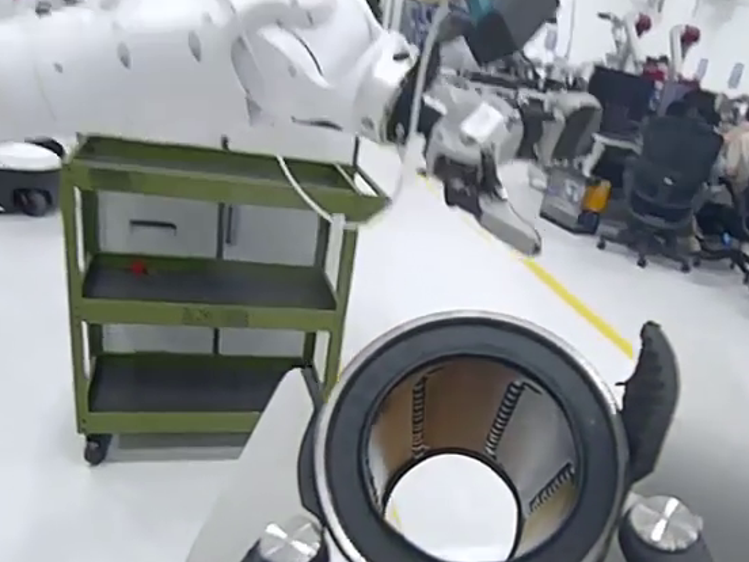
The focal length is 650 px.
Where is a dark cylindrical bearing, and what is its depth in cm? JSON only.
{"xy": [497, 390], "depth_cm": 11.3}
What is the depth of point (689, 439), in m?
0.093
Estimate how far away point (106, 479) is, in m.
1.604
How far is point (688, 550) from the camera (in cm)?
8.2
